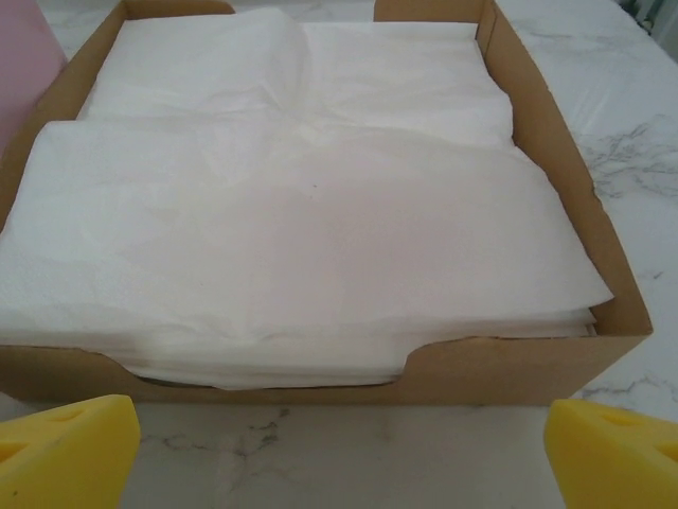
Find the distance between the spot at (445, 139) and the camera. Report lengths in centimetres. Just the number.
18.0
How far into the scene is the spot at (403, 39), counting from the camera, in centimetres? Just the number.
23.3
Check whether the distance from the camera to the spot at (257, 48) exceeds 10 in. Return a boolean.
false
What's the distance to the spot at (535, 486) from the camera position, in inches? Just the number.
5.4
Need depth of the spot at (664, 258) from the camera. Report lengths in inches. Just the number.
7.5
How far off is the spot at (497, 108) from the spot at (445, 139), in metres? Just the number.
0.032
